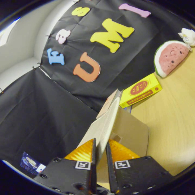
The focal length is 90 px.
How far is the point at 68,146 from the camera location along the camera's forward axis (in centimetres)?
82.8

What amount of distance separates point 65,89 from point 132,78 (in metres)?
0.855

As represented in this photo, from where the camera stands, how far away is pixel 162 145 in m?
0.156

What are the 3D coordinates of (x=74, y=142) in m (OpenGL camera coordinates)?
(-0.279, -0.600, -0.879)

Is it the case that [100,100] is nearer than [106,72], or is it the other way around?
[106,72]

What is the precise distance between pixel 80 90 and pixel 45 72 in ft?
2.226

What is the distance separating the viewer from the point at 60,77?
1059 mm

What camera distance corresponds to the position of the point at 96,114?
3.700ft

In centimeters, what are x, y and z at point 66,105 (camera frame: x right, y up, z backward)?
(-38.9, -11.3, -104.1)

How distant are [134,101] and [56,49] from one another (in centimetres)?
109.9

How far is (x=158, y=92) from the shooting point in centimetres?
37.6

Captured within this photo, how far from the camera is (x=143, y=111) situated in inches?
15.24

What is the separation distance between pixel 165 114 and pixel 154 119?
0.055 metres

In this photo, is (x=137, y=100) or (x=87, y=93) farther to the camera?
(x=87, y=93)

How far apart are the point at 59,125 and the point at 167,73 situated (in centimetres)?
112.9

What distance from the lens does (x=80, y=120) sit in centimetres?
101.8

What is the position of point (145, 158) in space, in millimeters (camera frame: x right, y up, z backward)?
(49, -75, -58)

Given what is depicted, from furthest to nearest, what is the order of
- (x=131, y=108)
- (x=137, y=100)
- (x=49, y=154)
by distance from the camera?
(x=49, y=154), (x=131, y=108), (x=137, y=100)

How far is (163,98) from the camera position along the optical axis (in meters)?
0.307

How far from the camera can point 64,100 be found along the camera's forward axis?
106.5 cm

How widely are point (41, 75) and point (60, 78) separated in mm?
366

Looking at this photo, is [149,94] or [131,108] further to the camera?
[131,108]

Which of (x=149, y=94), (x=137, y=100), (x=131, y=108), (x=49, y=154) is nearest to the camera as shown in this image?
(x=149, y=94)
